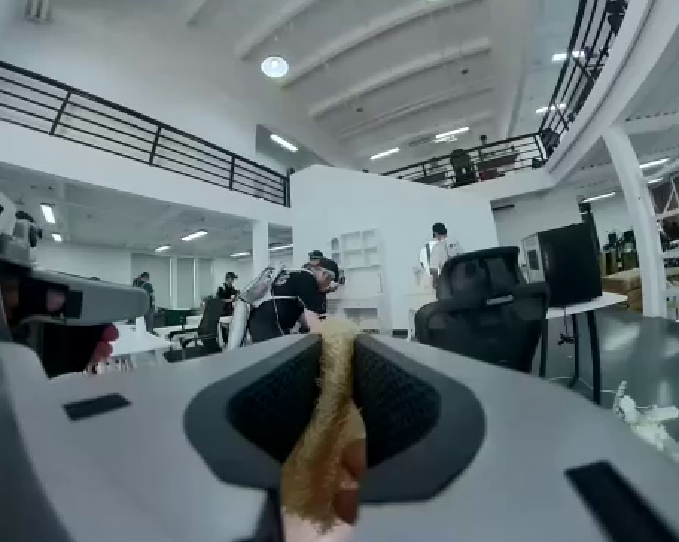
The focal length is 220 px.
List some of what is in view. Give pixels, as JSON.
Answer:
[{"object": "sponge", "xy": [322, 441]}]

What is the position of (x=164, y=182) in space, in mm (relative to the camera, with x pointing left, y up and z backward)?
(2512, 1146, -2532)

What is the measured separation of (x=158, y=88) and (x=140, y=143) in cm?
108.8

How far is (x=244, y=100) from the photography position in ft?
11.978

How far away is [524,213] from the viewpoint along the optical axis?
150.74 inches

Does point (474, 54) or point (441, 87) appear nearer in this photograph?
point (474, 54)

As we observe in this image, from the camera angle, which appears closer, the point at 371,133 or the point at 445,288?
the point at 445,288

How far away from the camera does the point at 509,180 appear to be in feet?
12.146

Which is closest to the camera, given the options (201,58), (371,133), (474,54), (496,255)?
(496,255)

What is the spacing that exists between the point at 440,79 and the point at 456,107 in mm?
940

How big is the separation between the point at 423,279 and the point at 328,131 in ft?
17.220

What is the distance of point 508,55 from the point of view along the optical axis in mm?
2513

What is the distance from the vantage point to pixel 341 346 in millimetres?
117

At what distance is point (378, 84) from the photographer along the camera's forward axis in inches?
159.98

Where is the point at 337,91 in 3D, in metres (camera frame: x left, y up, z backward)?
(0.060, 4.479, -4.500)

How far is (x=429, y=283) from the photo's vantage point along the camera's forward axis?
3342 millimetres

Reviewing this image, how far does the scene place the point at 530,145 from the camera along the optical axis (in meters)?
3.458

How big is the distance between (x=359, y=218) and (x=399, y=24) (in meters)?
4.060
